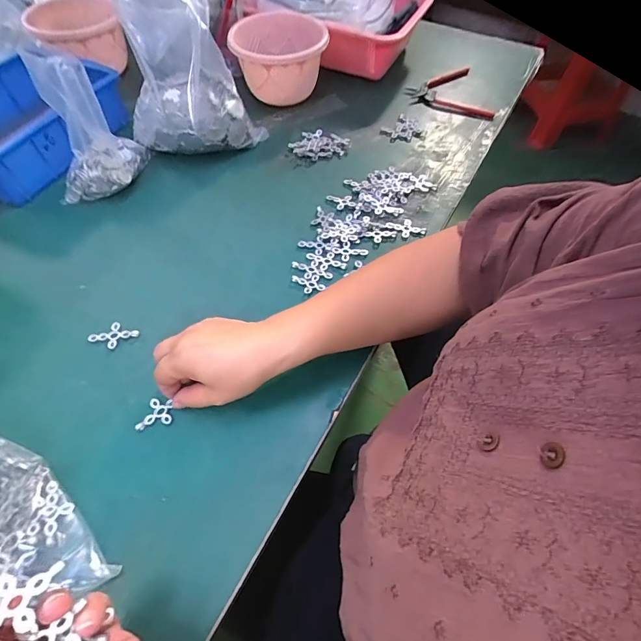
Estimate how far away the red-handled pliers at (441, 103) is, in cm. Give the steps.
Opposite edges: (405, 93), (494, 112)
Physical size across the view ≈ 16.2 cm
Size in pixels = √((494 − 405)² + (112 − 93)²) = 91 px
Focal length ≈ 390 px
Depth = focal length × physical size ÷ size in pixels = 390 × 16.2 ÷ 91 = 69.4 cm
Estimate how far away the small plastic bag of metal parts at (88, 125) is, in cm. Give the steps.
Opposite edges: (38, 41), (87, 201)
Physical size across the view ≈ 19.9 cm
Size in pixels = √((87 − 38)² + (201 − 41)²) = 167 px
Depth = focal length × physical size ÷ size in pixels = 390 × 19.9 ÷ 167 = 46.5 cm
